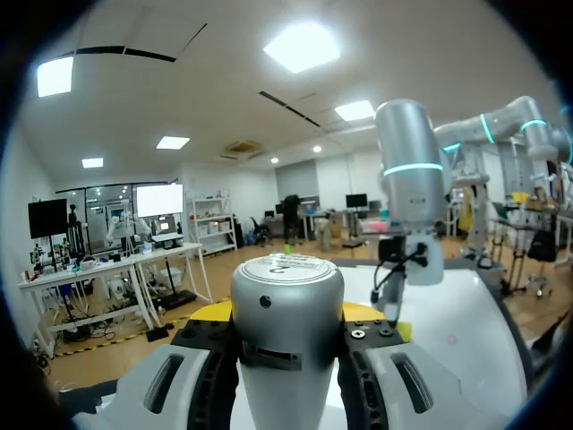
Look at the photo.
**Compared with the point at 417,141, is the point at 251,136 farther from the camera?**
yes

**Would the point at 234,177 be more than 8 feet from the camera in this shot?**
yes

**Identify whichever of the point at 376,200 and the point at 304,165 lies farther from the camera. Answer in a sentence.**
Of the pair the point at 376,200 and the point at 304,165, the one farther out is the point at 304,165.

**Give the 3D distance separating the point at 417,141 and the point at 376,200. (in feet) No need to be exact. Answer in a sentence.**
A straight line from the point at 417,141 to the point at 376,200 would be 17 feet long.

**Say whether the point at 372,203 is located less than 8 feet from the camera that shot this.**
no

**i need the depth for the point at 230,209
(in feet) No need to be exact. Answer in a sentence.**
Measured from the camera, the point at 230,209 is 17 feet away.

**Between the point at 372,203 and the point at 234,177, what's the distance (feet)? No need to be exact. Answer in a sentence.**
The point at 234,177 lies at a distance from the point at 372,203 of about 14 feet.

